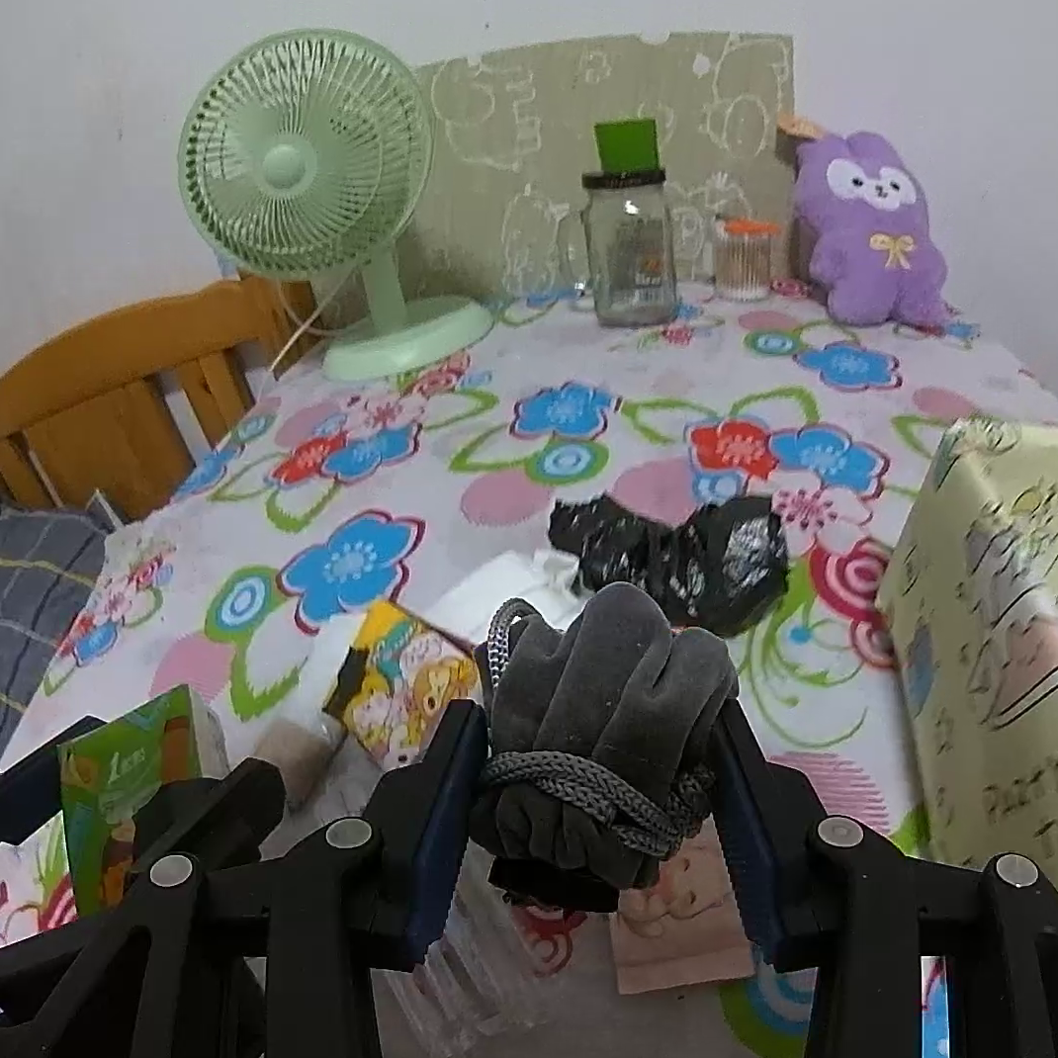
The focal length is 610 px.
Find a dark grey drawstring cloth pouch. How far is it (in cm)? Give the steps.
Location: (605, 708)
Opposite edges: (485, 703), (704, 755)
Size in pixels = √((704 - 485)² + (755 - 703)²) = 225 px
True size ≈ 4.2 cm
Distance = focal length × true size / size in pixels = 610 × 4.2 / 225 = 11.4 cm
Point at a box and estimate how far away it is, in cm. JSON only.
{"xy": [1033, 525], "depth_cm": 17.8}
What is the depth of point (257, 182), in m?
0.337
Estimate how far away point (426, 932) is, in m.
0.068
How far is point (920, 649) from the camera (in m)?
0.185
